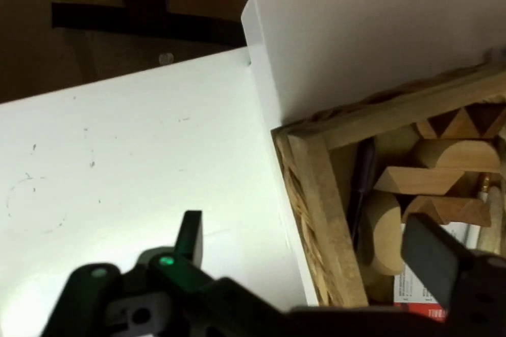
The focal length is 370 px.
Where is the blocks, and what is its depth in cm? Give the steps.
Position in the image: (419, 179)
Edge pixels: (378, 180), (456, 182)
Size in the image = sqrt((456 - 378)^2 + (182 - 180)^2) = 78 px
Actual size ≈ 6.1 cm
Depth = focal length * actual size / size in the image = 370 * 6.1 / 78 = 28.9 cm
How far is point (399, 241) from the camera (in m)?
0.299
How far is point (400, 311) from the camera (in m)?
0.097
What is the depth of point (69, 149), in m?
0.486
